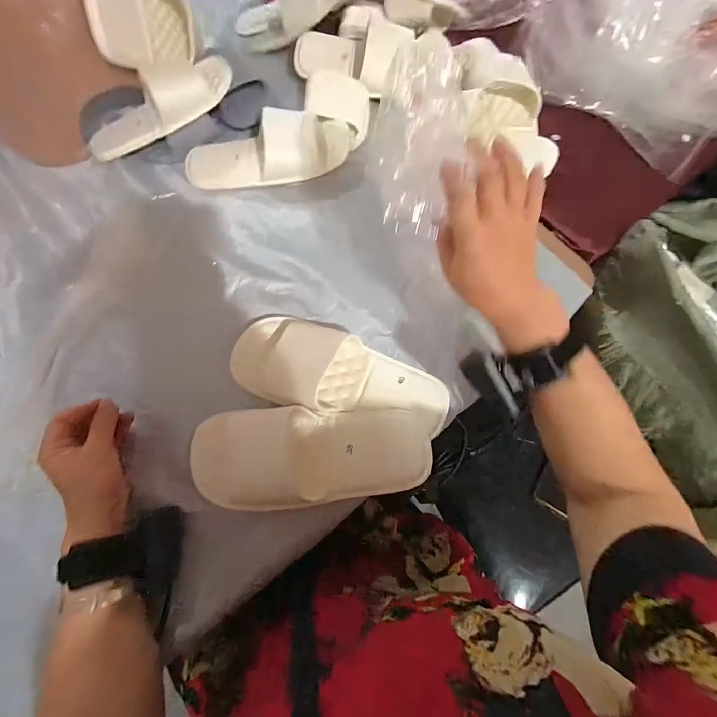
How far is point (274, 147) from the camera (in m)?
0.490
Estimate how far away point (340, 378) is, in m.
0.400
